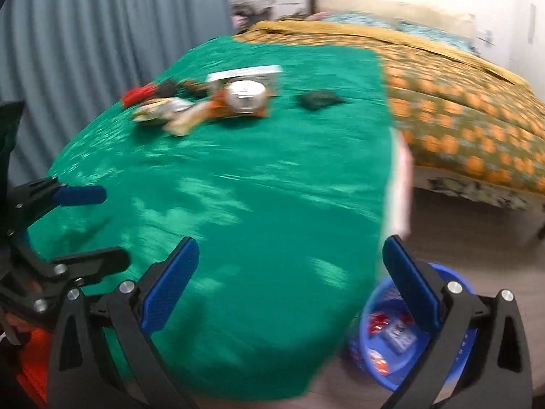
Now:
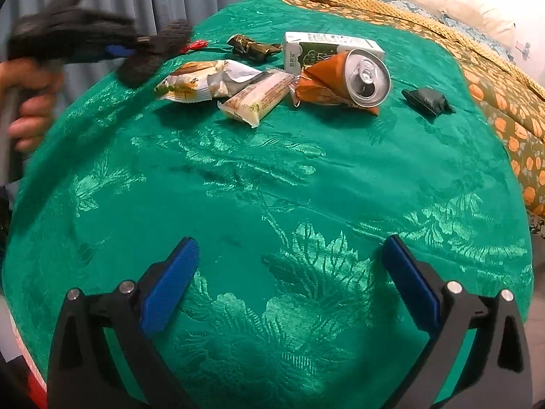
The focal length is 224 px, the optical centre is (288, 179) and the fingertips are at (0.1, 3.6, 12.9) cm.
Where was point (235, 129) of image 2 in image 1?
[175, 139]
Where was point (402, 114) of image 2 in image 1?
[288, 112]
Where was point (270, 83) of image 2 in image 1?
[195, 109]
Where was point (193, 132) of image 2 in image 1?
[152, 144]
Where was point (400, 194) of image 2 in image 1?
[257, 157]
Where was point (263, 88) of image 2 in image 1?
[190, 113]
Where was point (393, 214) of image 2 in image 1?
[248, 168]
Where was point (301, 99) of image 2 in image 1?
[215, 116]
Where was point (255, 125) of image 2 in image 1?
[184, 135]
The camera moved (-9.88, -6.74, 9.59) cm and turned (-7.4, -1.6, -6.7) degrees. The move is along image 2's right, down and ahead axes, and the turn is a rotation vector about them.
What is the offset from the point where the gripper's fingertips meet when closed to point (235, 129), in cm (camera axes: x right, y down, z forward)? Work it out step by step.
Match in image 1: (175, 139)
Lens distortion: too large to triangulate
Depth ~ 17.7 cm
Right of the camera ~ -4.4 cm
Down from the camera ~ -4.1 cm
Offset = (right, down, depth) - fingertips = (-4.4, -4.1, 17.7) - (0.1, 3.6, 12.9) = (-4.5, -7.7, 4.8) cm
Between the fingers? no
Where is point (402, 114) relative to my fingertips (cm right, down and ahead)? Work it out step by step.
Match in image 1: (288, 112)
Lens distortion: too large to triangulate
Depth ~ 20.9 cm
Right of the camera ~ 12.1 cm
Down from the camera ~ -6.9 cm
Offset = (right, down, depth) - fingertips = (12.1, -6.9, 20.9) - (0.1, 3.6, 12.9) = (12.0, -10.5, 8.0) cm
Between the fingers? no
